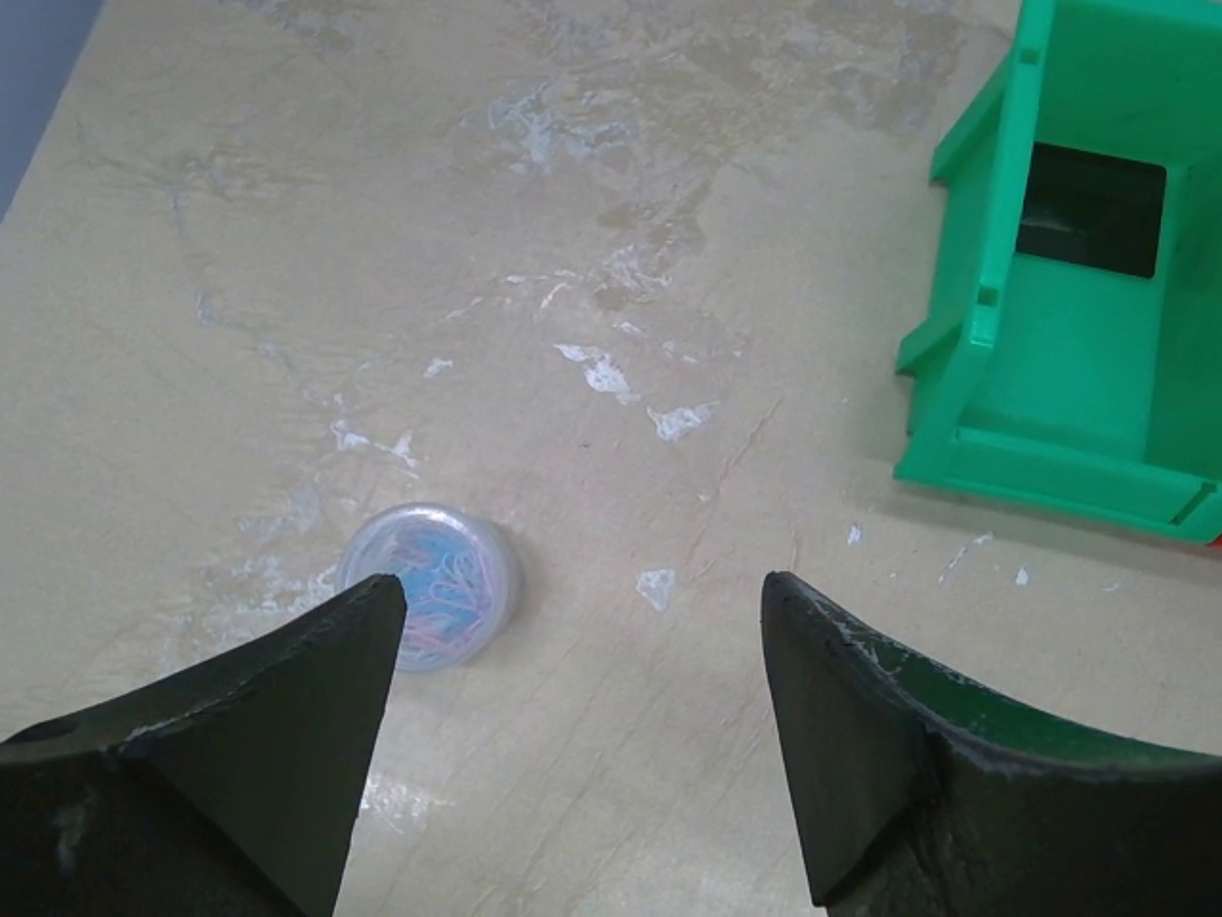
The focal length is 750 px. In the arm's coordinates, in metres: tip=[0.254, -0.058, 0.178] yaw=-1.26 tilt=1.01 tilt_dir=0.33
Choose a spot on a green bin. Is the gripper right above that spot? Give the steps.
Green bin: pixel (1062, 362)
Where the gripper would land: (609, 595)
Offset right in the picture ≈ 0.194 m
Offset up in the picture ≈ 0.098 m
Picture right, in the arm's axes = (cos(yaw), sin(yaw)) = (cos(-1.26), sin(-1.26)) = (0.306, -0.952)
Picture up, in the arm's axes = (-sin(yaw), cos(yaw)) = (0.952, 0.306)
Move = offset right * picture right + offset up * picture up = 0.194 * (0.306, -0.952) + 0.098 * (0.952, 0.306) = (0.153, -0.155) m
New position = tip + move = (0.254, -0.058) + (0.153, -0.155) = (0.407, -0.213) m
Distance to move = sqrt(0.153^2 + (-0.155)^2) = 0.218 m
Lined up (within 0.02 m)? 0.218 >= 0.02, so no
